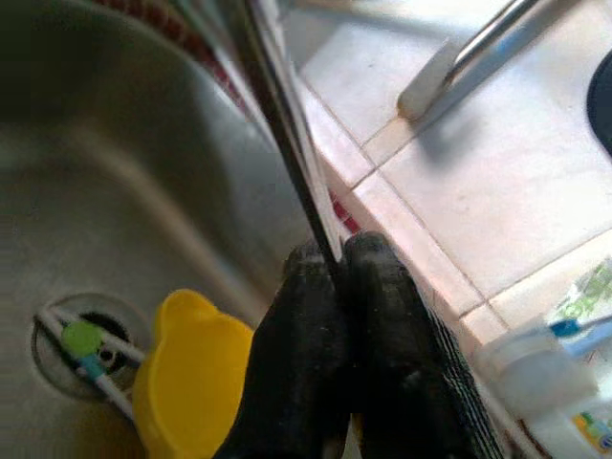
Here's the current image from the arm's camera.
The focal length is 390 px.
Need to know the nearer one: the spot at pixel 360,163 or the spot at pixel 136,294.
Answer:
The spot at pixel 136,294.
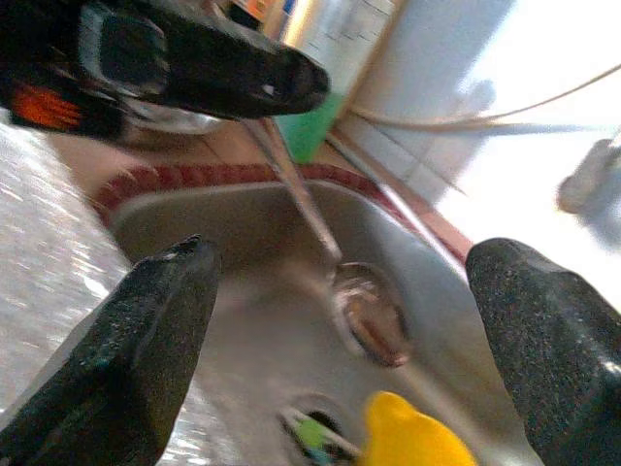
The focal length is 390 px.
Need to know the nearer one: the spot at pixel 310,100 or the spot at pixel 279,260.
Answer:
The spot at pixel 310,100.
